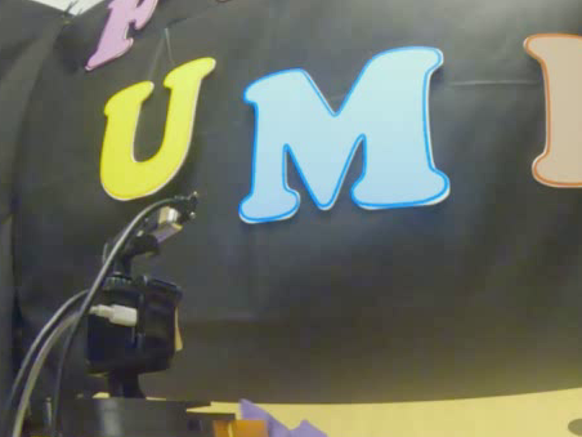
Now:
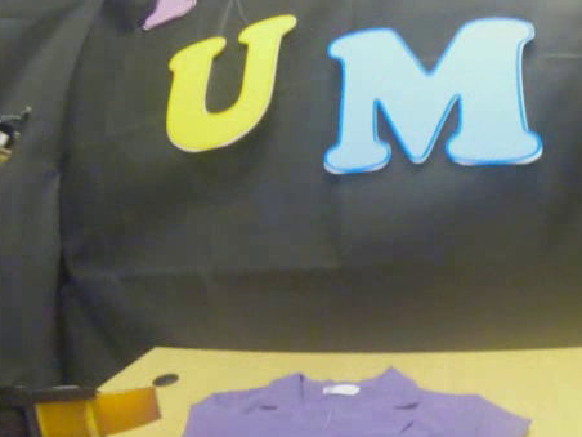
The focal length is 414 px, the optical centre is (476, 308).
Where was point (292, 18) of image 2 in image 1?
[213, 60]
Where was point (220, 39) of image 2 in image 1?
[149, 82]
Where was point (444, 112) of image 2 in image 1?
[350, 154]
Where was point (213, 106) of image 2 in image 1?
[139, 153]
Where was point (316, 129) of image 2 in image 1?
[231, 177]
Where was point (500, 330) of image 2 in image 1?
[423, 380]
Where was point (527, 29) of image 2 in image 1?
[436, 57]
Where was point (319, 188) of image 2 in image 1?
[236, 238]
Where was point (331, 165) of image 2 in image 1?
[245, 215]
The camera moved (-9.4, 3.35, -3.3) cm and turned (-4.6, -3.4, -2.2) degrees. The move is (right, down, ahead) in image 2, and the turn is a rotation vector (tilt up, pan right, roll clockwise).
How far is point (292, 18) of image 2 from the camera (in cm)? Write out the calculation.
In image 1: (213, 60)
Lens distortion: too large to triangulate
Estimated depth: about 53.6 cm
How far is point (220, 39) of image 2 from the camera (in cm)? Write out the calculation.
In image 1: (149, 82)
Lens distortion: too large to triangulate
Estimated depth: about 54.0 cm
